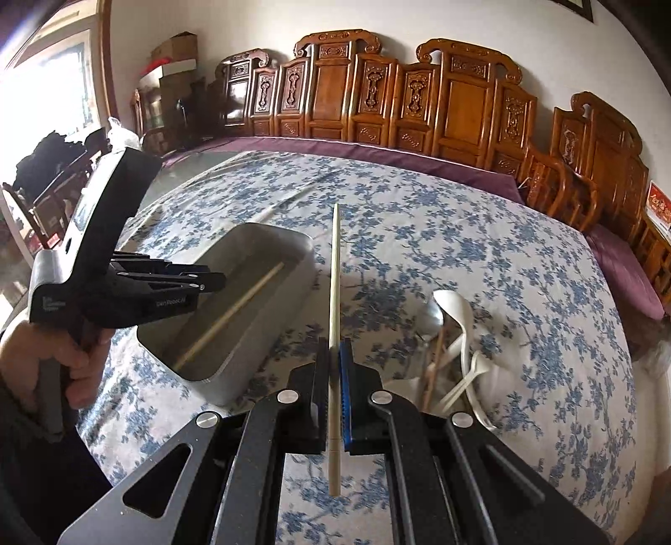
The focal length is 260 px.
depth reading for the surface at (x=267, y=245) (metres) = 0.338
depth difference (the surface at (x=316, y=248) farther than the surface at (x=400, y=293)) (metres) = 0.062
estimated depth of the surface at (x=234, y=334) (metres) = 0.265
sensor-to-surface at (x=414, y=138) distance (metres) = 1.065
viewer distance to the surface at (x=372, y=347) (metres) = 0.255
range to the surface at (x=187, y=321) (metres) = 0.275
